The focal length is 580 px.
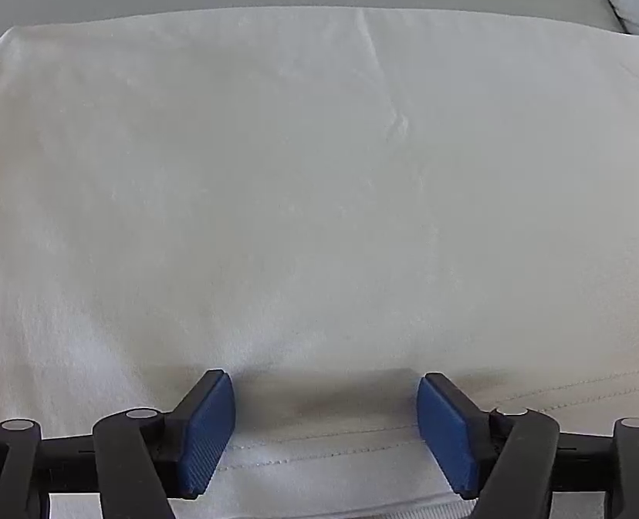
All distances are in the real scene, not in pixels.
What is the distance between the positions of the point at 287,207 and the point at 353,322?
0.05 metres

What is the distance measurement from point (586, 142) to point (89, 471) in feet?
0.79

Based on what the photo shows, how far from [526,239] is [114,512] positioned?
6.70 inches

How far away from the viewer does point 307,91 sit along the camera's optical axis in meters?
0.25

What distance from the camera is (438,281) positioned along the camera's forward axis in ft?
0.61

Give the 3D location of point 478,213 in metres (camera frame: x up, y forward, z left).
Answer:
(0.017, 0.206, -0.059)

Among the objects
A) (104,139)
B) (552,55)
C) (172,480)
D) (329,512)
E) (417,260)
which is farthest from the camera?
(552,55)

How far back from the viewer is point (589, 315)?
0.18 metres

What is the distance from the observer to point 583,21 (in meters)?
0.34

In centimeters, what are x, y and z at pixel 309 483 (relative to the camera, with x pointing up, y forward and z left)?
(-6.0, 14.6, 0.3)

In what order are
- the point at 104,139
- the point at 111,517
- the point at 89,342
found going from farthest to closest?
the point at 104,139 > the point at 89,342 > the point at 111,517

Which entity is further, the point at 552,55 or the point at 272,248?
the point at 552,55

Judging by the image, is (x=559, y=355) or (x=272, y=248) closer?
(x=559, y=355)

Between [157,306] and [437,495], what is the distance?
0.10 m

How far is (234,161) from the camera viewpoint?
0.22 metres

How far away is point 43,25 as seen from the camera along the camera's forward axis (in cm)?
27.0

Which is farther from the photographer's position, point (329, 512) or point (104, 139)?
point (104, 139)

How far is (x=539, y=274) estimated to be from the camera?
18.8cm

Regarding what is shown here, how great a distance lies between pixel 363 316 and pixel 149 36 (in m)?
0.20

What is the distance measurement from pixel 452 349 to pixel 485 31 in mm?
218

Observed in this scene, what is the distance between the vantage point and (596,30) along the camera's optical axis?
0.32m

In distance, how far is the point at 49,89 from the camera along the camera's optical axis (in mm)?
238

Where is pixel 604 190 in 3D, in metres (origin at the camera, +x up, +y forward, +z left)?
(0.029, 0.221, -0.121)
